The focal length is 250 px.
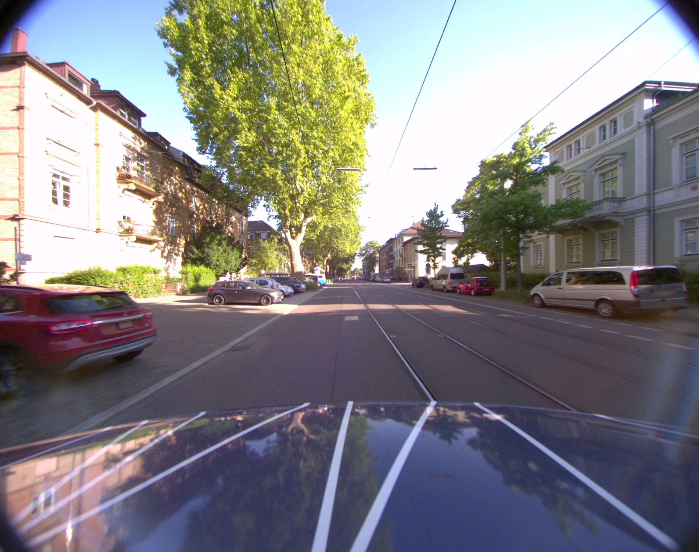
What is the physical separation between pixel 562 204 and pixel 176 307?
23.3m

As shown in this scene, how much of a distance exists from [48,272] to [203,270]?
922cm

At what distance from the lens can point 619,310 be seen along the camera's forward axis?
8.65 metres

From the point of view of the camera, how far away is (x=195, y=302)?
15.4 metres

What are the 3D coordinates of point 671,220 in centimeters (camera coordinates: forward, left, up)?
(1245, -1624, 295)

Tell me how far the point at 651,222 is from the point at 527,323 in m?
12.0

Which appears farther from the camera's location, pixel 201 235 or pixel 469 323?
pixel 201 235

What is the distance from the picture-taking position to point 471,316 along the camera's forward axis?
31.7 ft

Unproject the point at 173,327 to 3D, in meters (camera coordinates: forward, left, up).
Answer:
(8.46, 6.12, -1.69)

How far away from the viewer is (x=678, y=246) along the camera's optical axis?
12239 mm

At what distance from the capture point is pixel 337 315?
10.6 metres

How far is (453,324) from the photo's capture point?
824 cm

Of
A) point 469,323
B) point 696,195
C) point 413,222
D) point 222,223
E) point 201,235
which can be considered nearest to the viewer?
point 469,323

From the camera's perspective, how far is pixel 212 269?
25303 mm

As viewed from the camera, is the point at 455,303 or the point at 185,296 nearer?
the point at 455,303

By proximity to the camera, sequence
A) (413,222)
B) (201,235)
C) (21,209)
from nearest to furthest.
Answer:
1. (21,209)
2. (201,235)
3. (413,222)

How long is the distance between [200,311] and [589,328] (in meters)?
15.4

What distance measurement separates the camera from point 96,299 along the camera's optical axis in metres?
4.18

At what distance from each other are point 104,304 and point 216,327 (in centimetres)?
472

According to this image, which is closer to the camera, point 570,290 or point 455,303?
point 570,290

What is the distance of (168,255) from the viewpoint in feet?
77.3

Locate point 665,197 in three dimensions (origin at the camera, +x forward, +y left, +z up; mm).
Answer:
(12672, -16265, 4173)

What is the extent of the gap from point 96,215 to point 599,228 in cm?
3302
